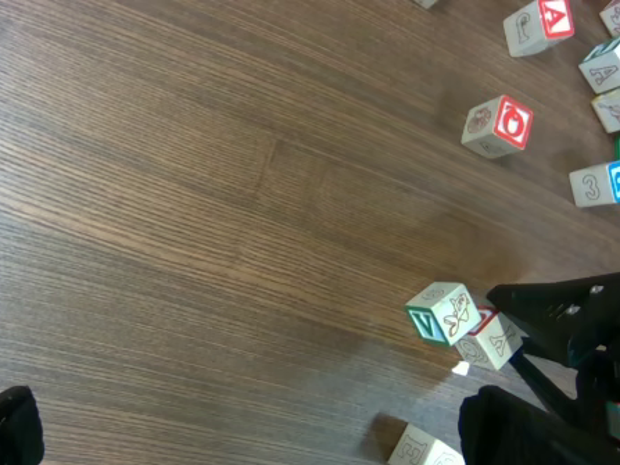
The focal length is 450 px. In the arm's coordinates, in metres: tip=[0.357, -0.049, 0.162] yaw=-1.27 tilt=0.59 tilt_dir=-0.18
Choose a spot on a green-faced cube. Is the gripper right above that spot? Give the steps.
Green-faced cube: at (443, 313)
Spot straight below the gripper: (164, 326)
Offset right in the picture ~ 0.171 m
Offset up in the picture ~ 0.007 m
Picture right, in the arm's axes = (cos(yaw), sin(yaw)) = (cos(-1.27), sin(-1.27)) = (0.296, -0.955)
Picture up, in the arm's axes = (-sin(yaw), cos(yaw)) = (0.955, 0.296)
Move = offset right * picture right + offset up * picture up = 0.171 * (0.296, -0.955) + 0.007 * (0.955, 0.296) = (0.057, -0.161) m
Goal = tip + move = (0.357, -0.049) + (0.057, -0.161) = (0.414, -0.210) m
Distance to move = sqrt(0.057**2 + (-0.161)**2) = 0.171 m
Lined up (within 0.02 m)? 0.171 >= 0.02, so no
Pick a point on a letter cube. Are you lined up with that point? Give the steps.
Letter cube: at (606, 185)
Spot straight below the gripper: (164, 326)
Offset right in the picture ~ 0.325 m
Offset up in the picture ~ 0.100 m
Picture right, in the arm's axes = (cos(yaw), sin(yaw)) = (cos(-1.27), sin(-1.27)) = (0.296, -0.955)
Picture up, in the arm's axes = (-sin(yaw), cos(yaw)) = (0.955, 0.296)
Move = offset right * picture right + offset up * picture up = 0.325 * (0.296, -0.955) + 0.100 * (0.955, 0.296) = (0.192, -0.281) m
Goal = tip + move = (0.357, -0.049) + (0.192, -0.281) = (0.549, -0.330) m
Distance to move = sqrt(0.192**2 + (-0.281)**2) = 0.340 m
Lined up (within 0.02 m)? 0.340 >= 0.02, so no
